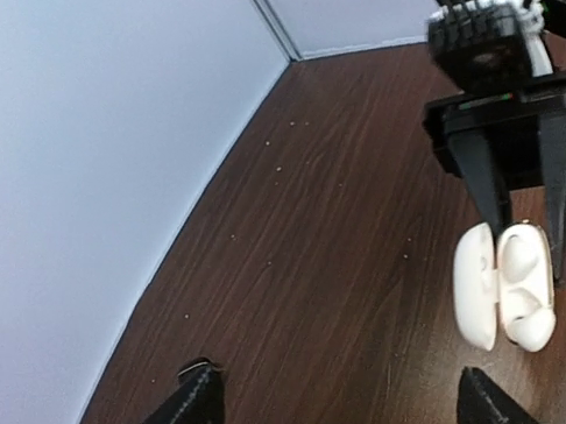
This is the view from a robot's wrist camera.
Is the white charging case at x=514, y=282 sitting left or right of the fingertips? Answer: right
Estimate how much forward motion is left before the fingertips draw even with the white charging case at x=514, y=282. Answer: 2 inches
